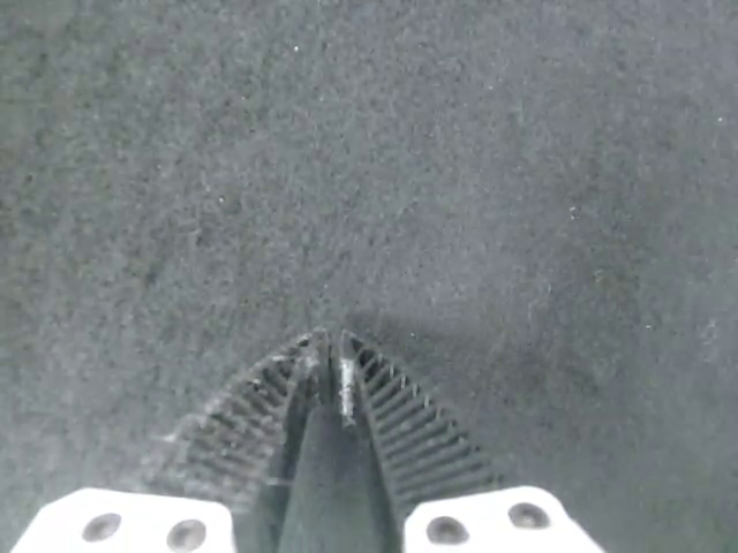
the spot at x=151, y=243 vs the spot at x=690, y=59 farther: the spot at x=690, y=59
the spot at x=200, y=351 distance from viewpoint: 13.4 centimetres
range to the spot at x=680, y=209: 15.3 centimetres
